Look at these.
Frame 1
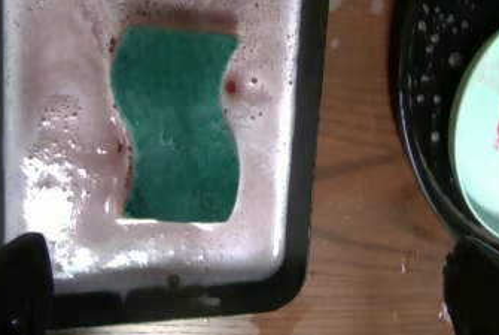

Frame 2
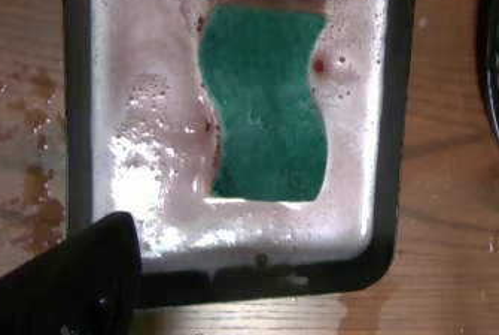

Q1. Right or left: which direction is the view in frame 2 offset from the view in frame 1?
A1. Left

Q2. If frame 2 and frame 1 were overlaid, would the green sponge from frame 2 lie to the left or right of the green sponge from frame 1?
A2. Right

